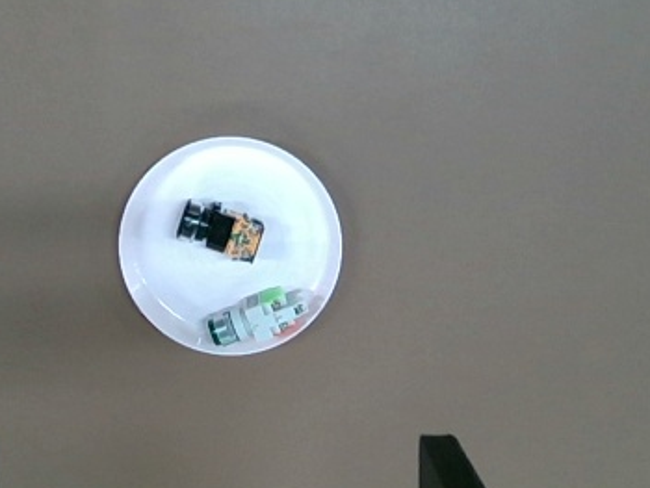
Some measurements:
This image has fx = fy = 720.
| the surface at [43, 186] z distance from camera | 58 centimetres |
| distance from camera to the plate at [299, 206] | 60 centimetres |
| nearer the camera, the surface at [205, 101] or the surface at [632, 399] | The surface at [205, 101] |
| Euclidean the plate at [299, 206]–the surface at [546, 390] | 27 centimetres |
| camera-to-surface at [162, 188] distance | 59 centimetres |
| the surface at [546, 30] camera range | 59 centimetres |
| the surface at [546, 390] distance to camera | 66 centimetres |
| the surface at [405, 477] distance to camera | 67 centimetres |
